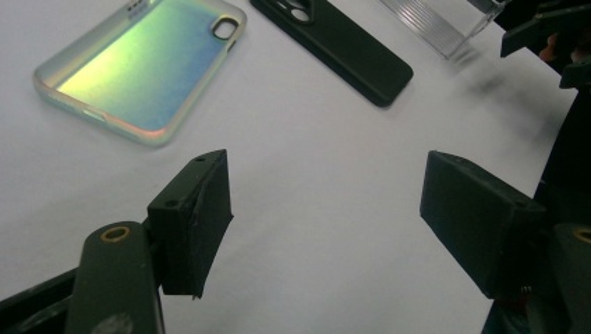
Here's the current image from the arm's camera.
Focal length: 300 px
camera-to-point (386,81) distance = 11 inches
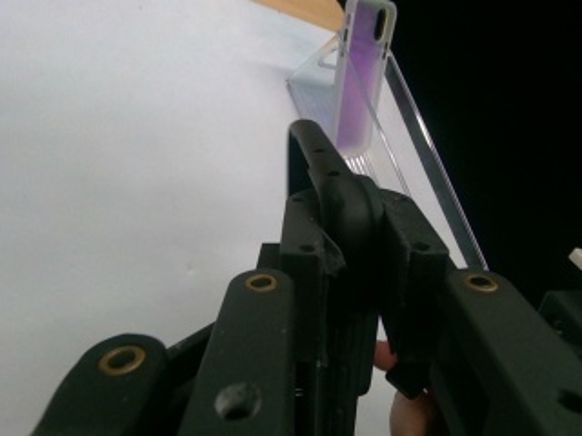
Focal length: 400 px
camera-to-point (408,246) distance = 3 inches
